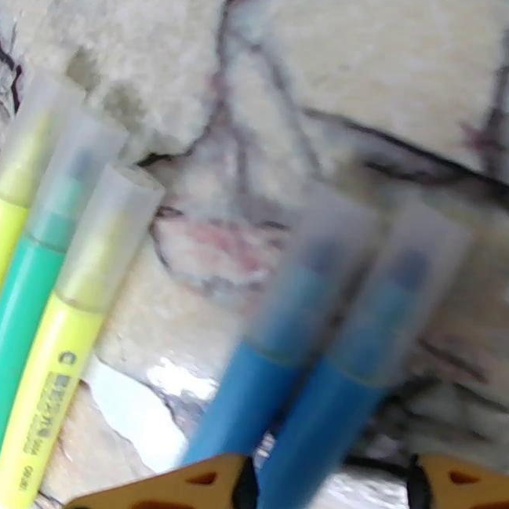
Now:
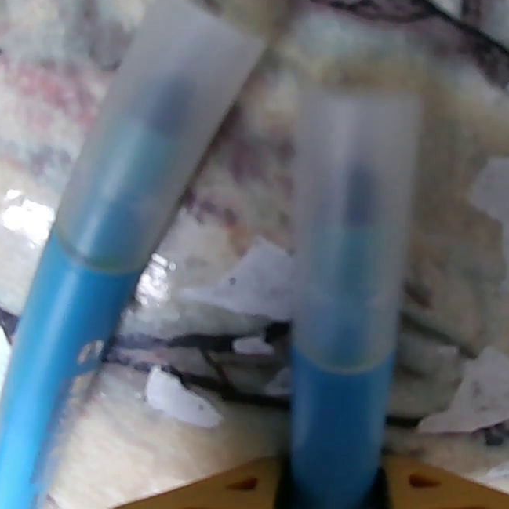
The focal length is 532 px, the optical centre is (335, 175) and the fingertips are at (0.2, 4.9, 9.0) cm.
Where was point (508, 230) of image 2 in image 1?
out of view
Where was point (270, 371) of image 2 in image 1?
[374, 437]
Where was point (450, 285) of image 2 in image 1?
[501, 365]
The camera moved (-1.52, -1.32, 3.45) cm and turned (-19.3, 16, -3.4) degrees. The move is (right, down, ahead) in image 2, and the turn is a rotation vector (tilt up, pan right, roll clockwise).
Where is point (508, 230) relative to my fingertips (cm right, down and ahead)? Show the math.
Match in image 1: out of view, so can't triangulate
Depth by eye ≈ 7.8 cm
Right of the camera = (x − centre x) × depth ÷ focal length = (508 − 335) × 7.8 ÷ 532 = 2.5 cm
Down from the camera = (y − centre y) × depth ÷ focal length = (230 − 175) × 7.8 ÷ 532 = 0.8 cm
Offset = (right, down, depth) − fingertips = (2.5, 0.8, 7.8) − (0.2, 4.9, 9.0) = (2.3, -4.1, -1.2) cm
Between the fingers? no
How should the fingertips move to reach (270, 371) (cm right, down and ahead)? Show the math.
Match in image 1: (374, 437)
Lens distortion: too large to triangulate
Depth by eye ≈ 8.3 cm
Right of the camera ≈ -1.1 cm
Down from the camera ≈ 3.3 cm
Offset = (right, down, depth) − fingertips = (-1.1, 3.3, 8.3) − (0.2, 4.9, 9.0) = (-1.3, -1.6, -0.7) cm
Between the fingers? maybe
